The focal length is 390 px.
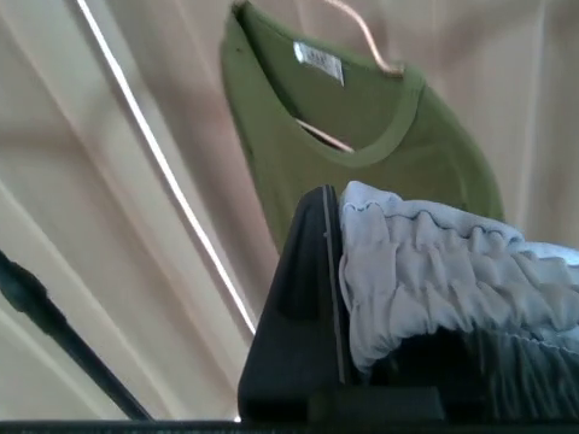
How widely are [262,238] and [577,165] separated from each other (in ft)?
2.05

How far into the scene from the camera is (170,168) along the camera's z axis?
621 millimetres

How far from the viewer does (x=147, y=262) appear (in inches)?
31.37

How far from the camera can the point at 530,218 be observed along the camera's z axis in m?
0.80

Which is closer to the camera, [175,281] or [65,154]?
[65,154]

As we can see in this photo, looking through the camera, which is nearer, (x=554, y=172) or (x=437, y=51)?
(x=437, y=51)

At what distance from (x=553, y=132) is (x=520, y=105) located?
0.315 feet

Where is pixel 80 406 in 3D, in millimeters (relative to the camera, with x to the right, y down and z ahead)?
(-519, 472, 998)

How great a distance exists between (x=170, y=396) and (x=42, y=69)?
2.430 ft

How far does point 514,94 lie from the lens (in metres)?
0.65

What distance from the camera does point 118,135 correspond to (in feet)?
1.98

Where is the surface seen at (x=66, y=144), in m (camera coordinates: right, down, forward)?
(-0.352, -0.116, 0.638)

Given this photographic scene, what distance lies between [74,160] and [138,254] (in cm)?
21.4

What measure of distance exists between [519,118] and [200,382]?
2.994 ft

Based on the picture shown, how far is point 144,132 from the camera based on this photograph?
59.0 centimetres

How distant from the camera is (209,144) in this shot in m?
0.64

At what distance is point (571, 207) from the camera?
31.04 inches

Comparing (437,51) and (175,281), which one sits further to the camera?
(175,281)

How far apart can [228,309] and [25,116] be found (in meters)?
0.48

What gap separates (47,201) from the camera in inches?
25.68

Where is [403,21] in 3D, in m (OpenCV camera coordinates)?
(0.168, -0.290, 0.575)
